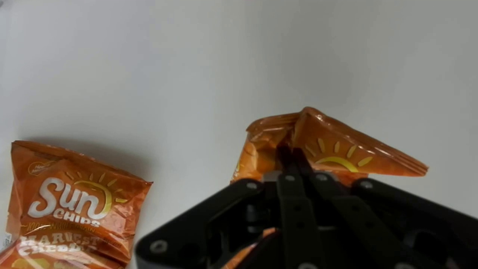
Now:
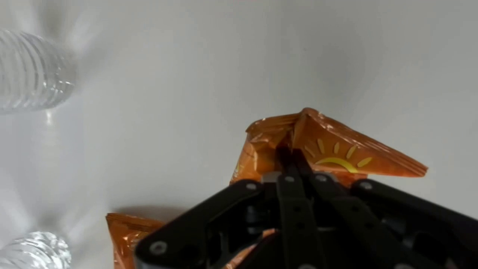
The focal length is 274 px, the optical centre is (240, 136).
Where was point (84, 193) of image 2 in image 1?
out of view
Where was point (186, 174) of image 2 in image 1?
[113, 109]
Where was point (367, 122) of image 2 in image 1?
[296, 74]
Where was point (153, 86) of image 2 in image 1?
[89, 15]
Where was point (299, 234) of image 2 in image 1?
on the gripper
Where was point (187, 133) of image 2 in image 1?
[119, 66]
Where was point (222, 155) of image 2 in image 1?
[153, 92]
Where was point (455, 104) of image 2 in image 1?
[375, 65]
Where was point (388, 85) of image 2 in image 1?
[315, 41]
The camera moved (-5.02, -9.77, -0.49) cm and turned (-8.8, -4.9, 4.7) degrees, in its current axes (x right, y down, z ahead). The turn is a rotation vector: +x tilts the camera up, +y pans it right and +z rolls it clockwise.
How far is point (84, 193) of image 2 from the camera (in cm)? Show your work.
In image 1: out of view, so can't triangulate
Estimated depth: about 28.1 cm
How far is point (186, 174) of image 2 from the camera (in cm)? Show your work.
In image 1: (113, 109)
Lens distortion: small
With the camera's turn undone = (113, 109) rotated by (8.8, 4.9, -4.7) degrees = (134, 77)
Shift in y = 77 - 174 = -97 px
Pixels from centre = 77 - 136 = -59 px
Depth = (focal length * move down - pixels from centre * move ahead) / shift = (274 * (-9.77) - (-59) * (-0.49)) / (-97) = (-2676.98 - 28.91) / (-97) = -2705.89 / (-97) = 27.9 cm
